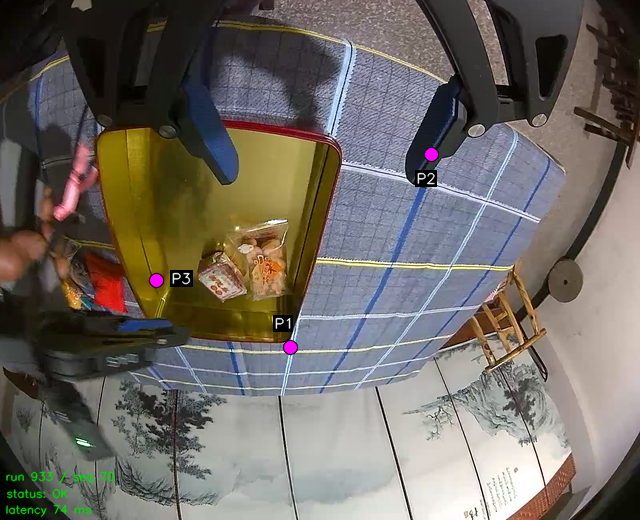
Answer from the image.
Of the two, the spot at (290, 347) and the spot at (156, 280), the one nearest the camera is the spot at (156, 280).
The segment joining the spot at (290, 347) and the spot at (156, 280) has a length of 9.5 inches.
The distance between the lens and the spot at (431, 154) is 3.3 inches.
